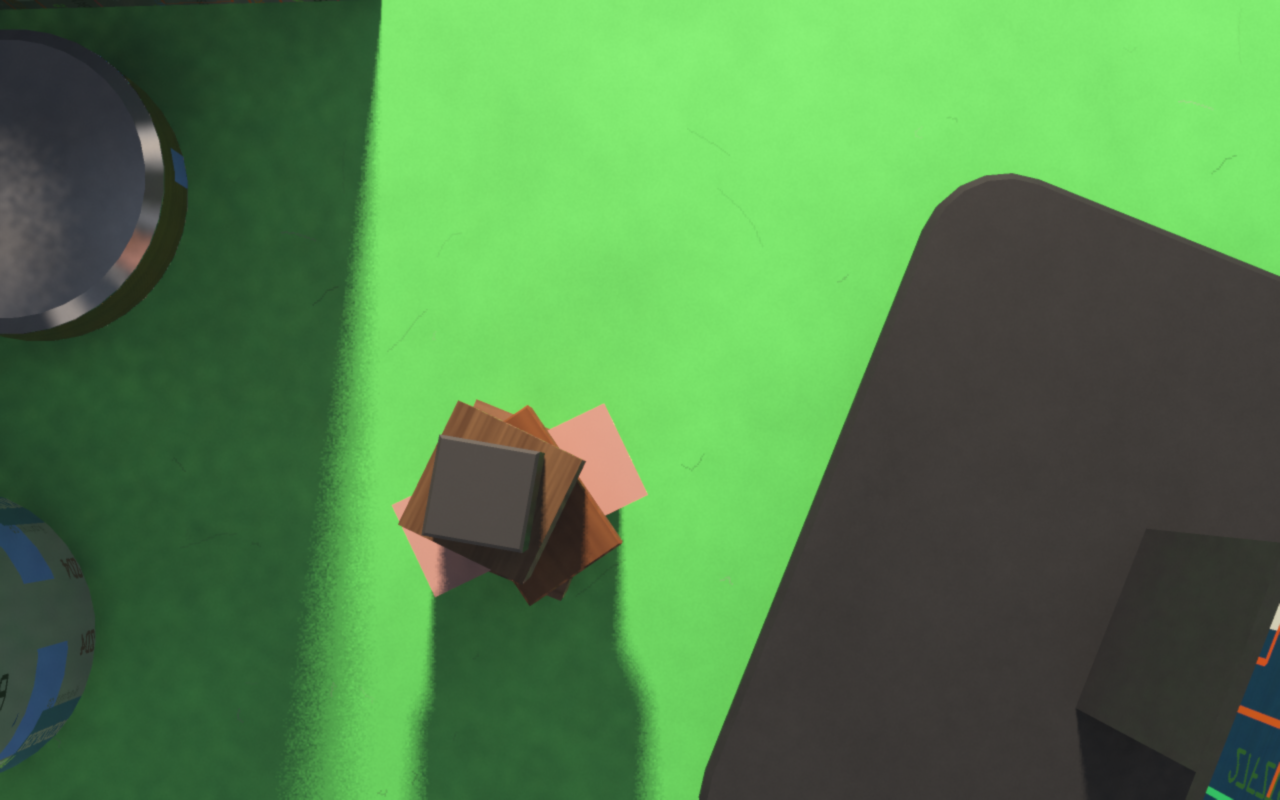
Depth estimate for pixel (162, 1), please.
Approx. 52.2 cm
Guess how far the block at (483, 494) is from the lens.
Approx. 37.6 cm
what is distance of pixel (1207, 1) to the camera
Approx. 52.7 cm
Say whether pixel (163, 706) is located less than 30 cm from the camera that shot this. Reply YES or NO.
NO
